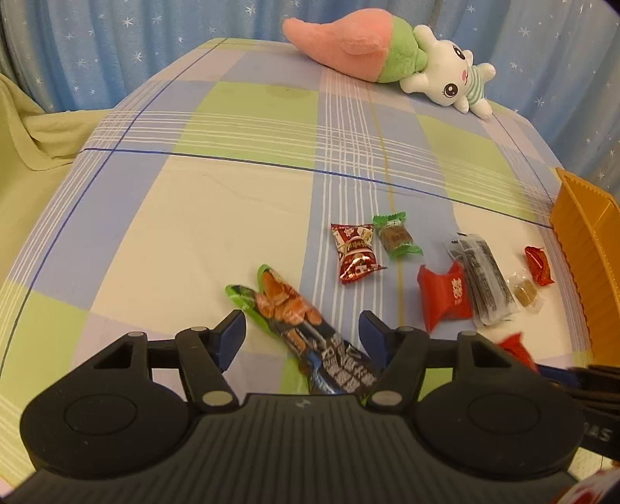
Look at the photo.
Is the surface at [308, 372] in front of the surface at [293, 214], as seen from the camera? Return a boolean. True
Depth-wise, which is further back, the surface at [455, 171] or the surface at [228, 48]? Answer in a sentence. It would be the surface at [228, 48].
More than 2 centimeters between the camera and the surface at [438, 438]? Return a boolean. True
Please compare the surface at [245, 297] and the surface at [190, 184] and say which is nearer to the camera. Tell me briefly. The surface at [245, 297], it seems.
